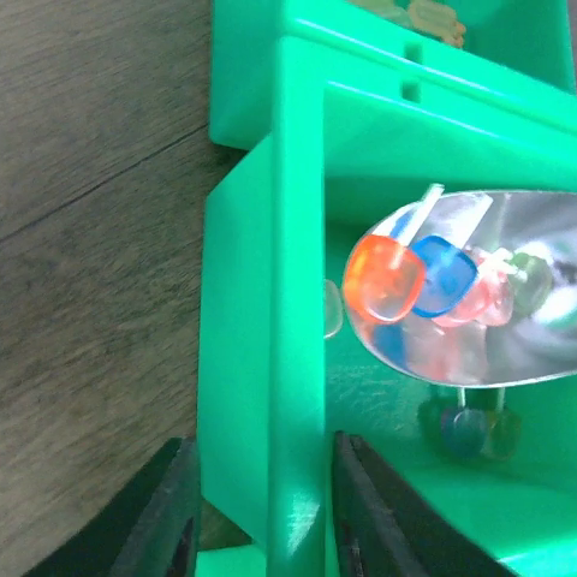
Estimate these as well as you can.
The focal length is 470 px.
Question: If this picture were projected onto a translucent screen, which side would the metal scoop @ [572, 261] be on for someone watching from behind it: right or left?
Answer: left

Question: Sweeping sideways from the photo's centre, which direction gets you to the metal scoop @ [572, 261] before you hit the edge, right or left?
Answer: right

